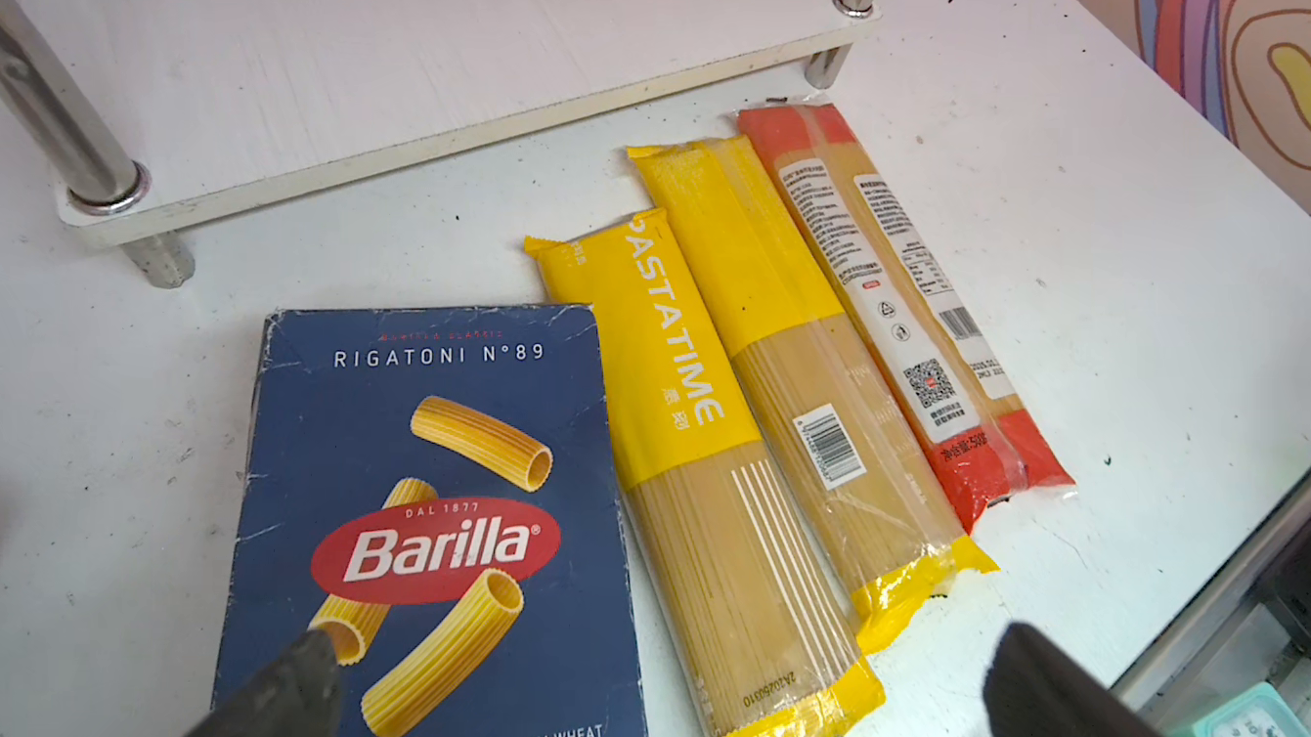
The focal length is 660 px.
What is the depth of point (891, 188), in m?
0.489
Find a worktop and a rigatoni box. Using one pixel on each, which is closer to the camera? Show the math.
Worktop: pixel (20, 383), depth ~ 31.0 cm
Rigatoni box: pixel (445, 534), depth ~ 25.0 cm
Comparison: 25.0 < 31.0
Closer: rigatoni box
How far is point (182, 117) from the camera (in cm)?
32.1
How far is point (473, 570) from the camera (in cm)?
24.5
